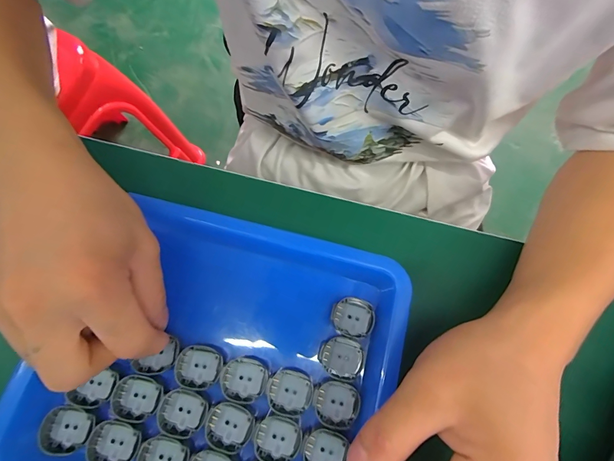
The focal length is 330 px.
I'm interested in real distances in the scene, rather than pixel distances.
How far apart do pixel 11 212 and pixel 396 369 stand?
221mm

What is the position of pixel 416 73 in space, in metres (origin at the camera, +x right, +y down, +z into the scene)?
(0.080, -0.115, 0.237)

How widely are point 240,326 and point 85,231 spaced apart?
0.117 meters

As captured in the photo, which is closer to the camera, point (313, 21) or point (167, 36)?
point (313, 21)

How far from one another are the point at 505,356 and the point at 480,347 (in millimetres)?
11

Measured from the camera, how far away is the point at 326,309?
9.24 inches

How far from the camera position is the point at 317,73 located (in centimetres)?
25.2

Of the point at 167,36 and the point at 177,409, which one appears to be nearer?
the point at 177,409

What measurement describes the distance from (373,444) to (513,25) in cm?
22.5

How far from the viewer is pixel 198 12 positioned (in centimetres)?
115.5

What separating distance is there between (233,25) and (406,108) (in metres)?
0.150

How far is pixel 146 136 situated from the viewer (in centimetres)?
107.4

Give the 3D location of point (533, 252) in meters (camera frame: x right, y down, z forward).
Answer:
(0.144, 0.014, 0.207)

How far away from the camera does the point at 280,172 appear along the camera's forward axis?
379 millimetres

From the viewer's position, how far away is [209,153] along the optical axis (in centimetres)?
104.2

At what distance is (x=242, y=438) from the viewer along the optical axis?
0.206 meters

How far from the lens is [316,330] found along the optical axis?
0.756 feet

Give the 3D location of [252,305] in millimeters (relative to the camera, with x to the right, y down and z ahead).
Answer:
(-39, 54, 242)

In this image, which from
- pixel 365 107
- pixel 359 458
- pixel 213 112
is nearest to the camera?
pixel 359 458

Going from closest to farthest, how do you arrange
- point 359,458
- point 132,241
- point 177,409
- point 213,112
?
1. point 359,458
2. point 132,241
3. point 177,409
4. point 213,112

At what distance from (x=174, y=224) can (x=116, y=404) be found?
11.5 cm

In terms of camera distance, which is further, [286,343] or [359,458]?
[286,343]

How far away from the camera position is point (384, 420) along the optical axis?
0.158 m
